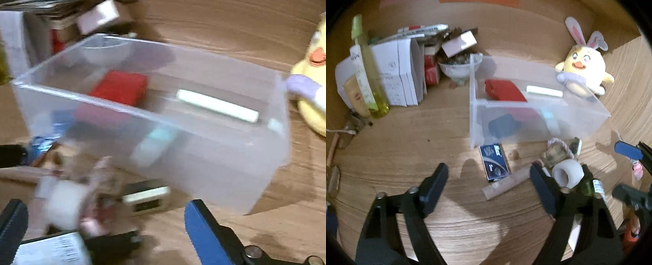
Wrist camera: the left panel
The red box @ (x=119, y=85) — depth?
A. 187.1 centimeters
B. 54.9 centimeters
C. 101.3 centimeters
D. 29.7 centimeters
D.
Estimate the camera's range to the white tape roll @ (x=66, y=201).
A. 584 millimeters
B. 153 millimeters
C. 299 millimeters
B.
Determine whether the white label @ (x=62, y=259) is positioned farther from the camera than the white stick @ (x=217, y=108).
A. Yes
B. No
B.
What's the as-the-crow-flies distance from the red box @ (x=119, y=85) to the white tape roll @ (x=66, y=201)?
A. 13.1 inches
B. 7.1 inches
B.
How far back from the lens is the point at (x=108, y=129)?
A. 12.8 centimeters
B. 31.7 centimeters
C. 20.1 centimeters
C.
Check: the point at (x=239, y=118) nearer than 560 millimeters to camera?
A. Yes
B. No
A.
